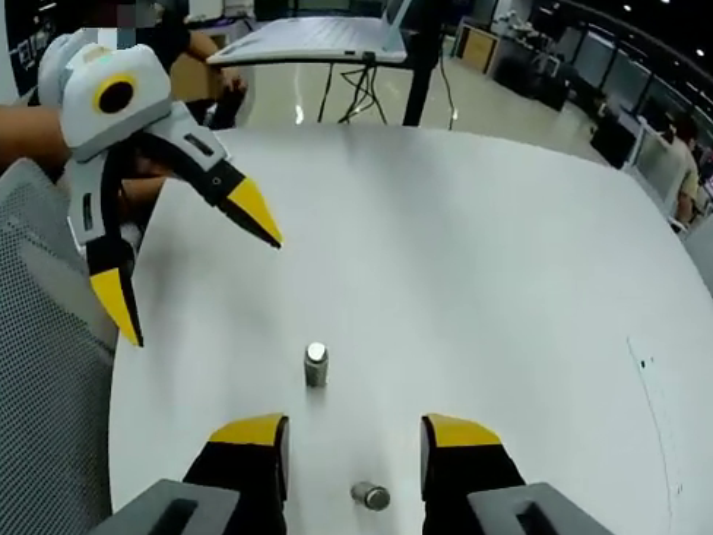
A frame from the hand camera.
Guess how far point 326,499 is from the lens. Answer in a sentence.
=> The distance from the camera to point 326,499 is 16.9 cm.
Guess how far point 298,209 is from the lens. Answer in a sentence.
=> The distance from the camera to point 298,209 is 34.3 cm.
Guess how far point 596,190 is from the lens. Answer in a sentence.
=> The distance from the camera to point 596,190 is 52.8 cm.
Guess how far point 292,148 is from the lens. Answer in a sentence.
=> The distance from the camera to point 292,148 is 42.8 cm.
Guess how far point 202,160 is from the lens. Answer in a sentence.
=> The distance from the camera to point 202,160 is 16.8 cm.
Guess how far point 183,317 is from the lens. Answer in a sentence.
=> The distance from the camera to point 183,317 is 24.2 cm.
